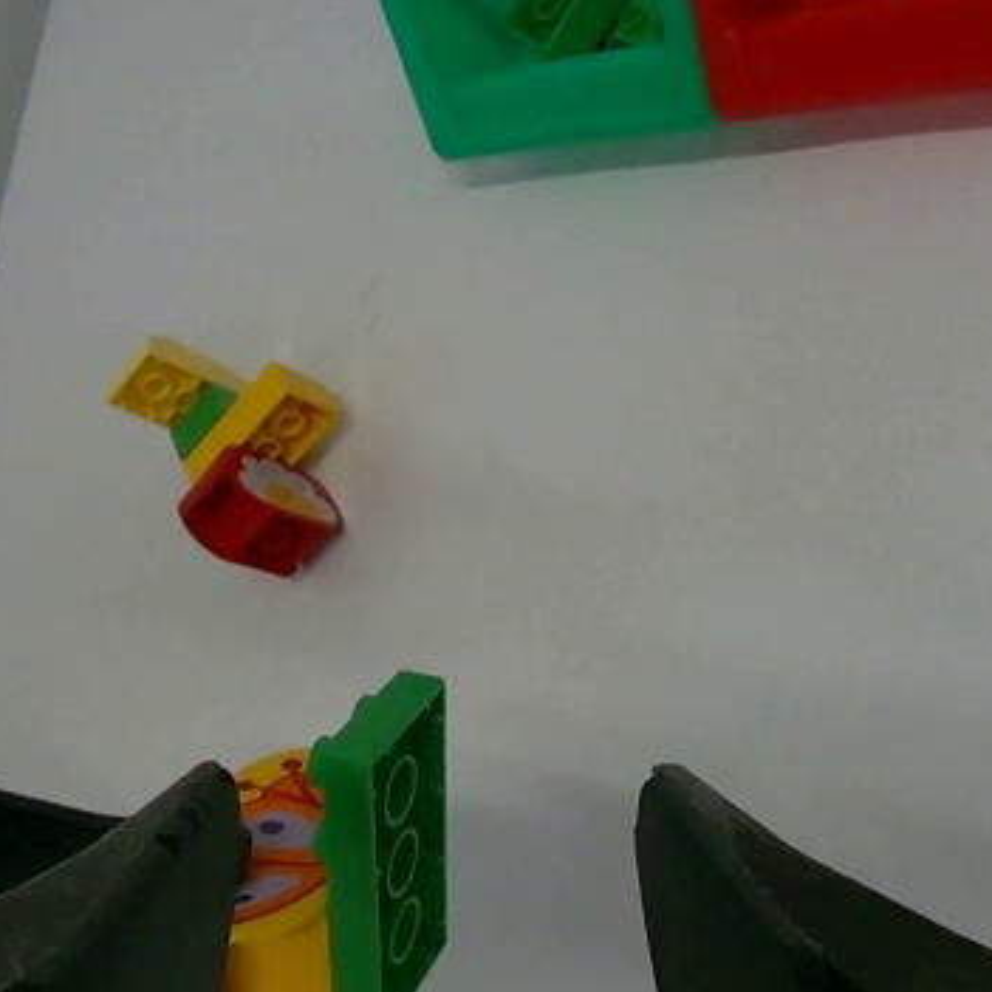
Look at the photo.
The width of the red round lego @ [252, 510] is 5.7 centimetres.
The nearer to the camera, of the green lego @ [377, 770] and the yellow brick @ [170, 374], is the green lego.
